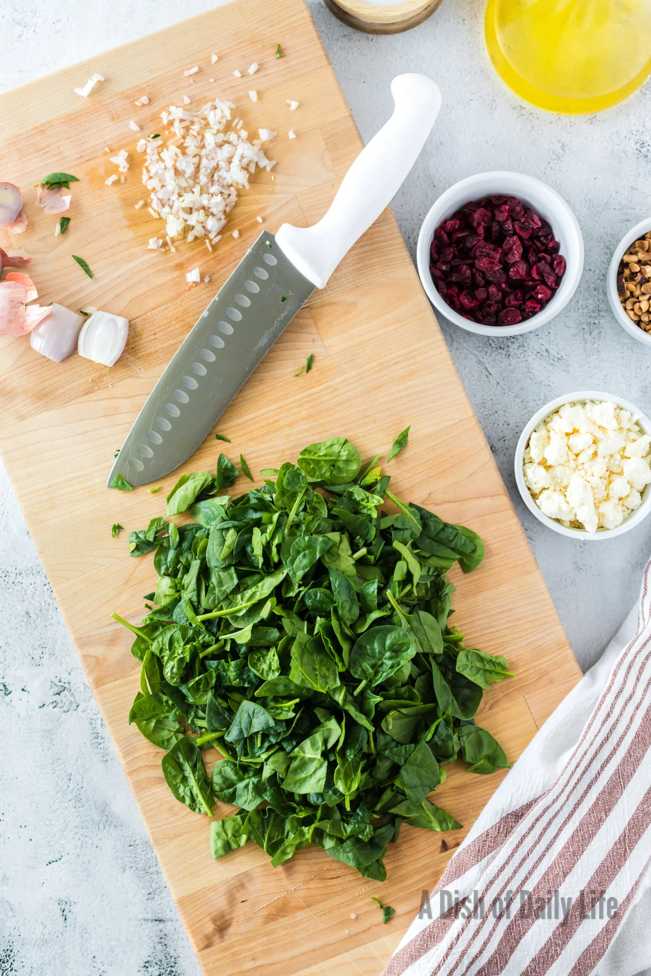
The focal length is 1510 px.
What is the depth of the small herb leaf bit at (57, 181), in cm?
94.2
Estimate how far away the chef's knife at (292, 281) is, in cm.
93.2
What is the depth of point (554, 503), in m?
0.952
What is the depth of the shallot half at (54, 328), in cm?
93.7
